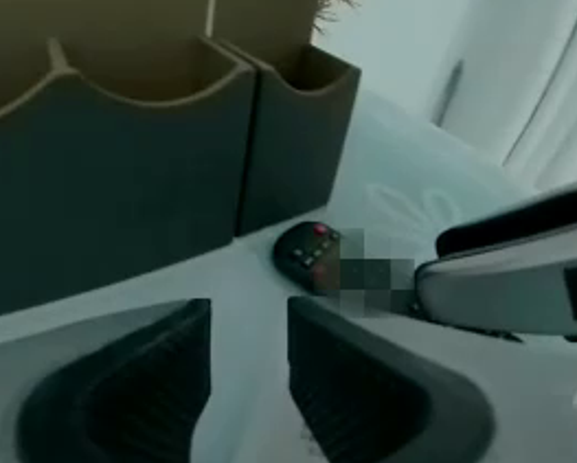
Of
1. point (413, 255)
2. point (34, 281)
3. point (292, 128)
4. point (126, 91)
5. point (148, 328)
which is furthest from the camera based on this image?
point (413, 255)

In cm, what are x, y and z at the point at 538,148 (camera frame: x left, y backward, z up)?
(-67.7, -77.1, 18.7)

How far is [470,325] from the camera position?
4.89 inches

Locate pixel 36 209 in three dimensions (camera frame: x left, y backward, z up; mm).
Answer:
(92, -103, 4)

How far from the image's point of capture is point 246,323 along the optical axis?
0.526 feet

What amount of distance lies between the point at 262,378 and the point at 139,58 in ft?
0.526

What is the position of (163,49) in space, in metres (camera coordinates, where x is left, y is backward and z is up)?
(0.064, -0.143, 0.091)

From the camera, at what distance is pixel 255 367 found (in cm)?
14.6

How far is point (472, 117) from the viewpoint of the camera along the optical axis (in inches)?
41.83

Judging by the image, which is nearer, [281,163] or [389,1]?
[281,163]

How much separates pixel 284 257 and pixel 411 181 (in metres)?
0.186

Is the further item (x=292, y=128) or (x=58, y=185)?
(x=292, y=128)

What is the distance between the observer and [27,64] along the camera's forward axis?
10.4 cm

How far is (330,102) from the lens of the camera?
7.15 inches

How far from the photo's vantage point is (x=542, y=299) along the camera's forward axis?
0.100 metres

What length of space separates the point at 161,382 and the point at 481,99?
4.147ft

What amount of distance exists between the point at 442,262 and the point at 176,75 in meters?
0.158

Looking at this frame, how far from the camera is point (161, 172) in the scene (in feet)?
0.432

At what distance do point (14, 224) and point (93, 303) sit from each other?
0.053 metres

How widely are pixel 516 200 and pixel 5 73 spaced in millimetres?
457

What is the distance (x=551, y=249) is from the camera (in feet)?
0.350

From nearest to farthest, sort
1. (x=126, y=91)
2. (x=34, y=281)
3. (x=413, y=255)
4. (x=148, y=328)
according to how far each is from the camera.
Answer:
(x=148, y=328) < (x=34, y=281) < (x=126, y=91) < (x=413, y=255)
